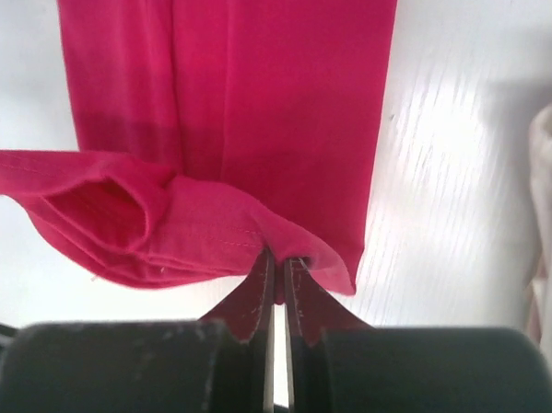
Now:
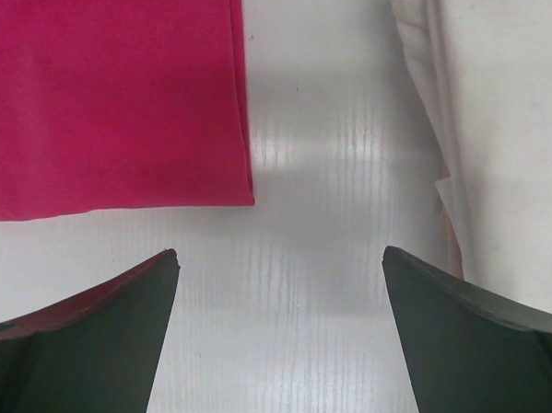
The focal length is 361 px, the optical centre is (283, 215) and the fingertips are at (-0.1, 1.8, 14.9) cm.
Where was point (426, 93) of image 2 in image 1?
[544, 219]
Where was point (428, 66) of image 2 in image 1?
[551, 204]
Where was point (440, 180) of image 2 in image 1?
[538, 280]
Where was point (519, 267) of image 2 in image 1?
out of view
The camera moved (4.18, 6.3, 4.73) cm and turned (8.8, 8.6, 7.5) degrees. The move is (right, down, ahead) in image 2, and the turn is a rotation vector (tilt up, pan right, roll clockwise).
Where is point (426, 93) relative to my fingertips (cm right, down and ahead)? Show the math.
Match in image 1: (544, 219)
Lens distortion: small
With the camera's turn undone = (544, 219) rotated by (-8.8, -8.6, -7.5) degrees = (472, 244)
Disparity in y = 244 - 93 = 151 px
Pixels from centre = 244 - 215 = 29 px
Depth = (focal length * move down - pixels from centre * move ahead) / disparity = (361 * 6.3 - 29 * 4.73) / 151 = (2274.3 - 137.17) / 151 = 2137.13 / 151 = 14.2 cm
Right of the camera = (x - centre x) * depth / focal length = (426 - 283) * 14.2 / 361 = 5.6 cm
Down from the camera = (y - centre y) * depth / focal length = (93 - 215) * 14.2 / 361 = -4.8 cm
From the fingertips = (right, down, depth) - fingertips = (5.6, -4.8, 14.2) - (-0.1, 1.8, 14.9) = (5.7, -6.6, -0.7) cm
Between the fingers? no
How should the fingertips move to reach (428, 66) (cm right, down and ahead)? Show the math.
Match in image 1: (551, 204)
Lens distortion: small
With the camera's turn undone = (551, 204) rotated by (-8.8, -8.6, -7.5) degrees = (475, 230)
Disparity in y = 230 - 66 = 164 px
Pixels from centre = 230 - 215 = 15 px
Depth = (focal length * move down - pixels from centre * move ahead) / disparity = (361 * 6.3 - 15 * 4.73) / 164 = (2274.3 - 70.95) / 164 = 2203.35 / 164 = 13.4 cm
Right of the camera = (x - centre x) * depth / focal length = (428 - 283) * 13.4 / 361 = 5.4 cm
Down from the camera = (y - centre y) * depth / focal length = (66 - 215) * 13.4 / 361 = -5.5 cm
From the fingertips = (right, down, depth) - fingertips = (5.4, -5.5, 13.4) - (-0.1, 1.8, 14.9) = (5.5, -7.3, -1.5) cm
Between the fingers? no
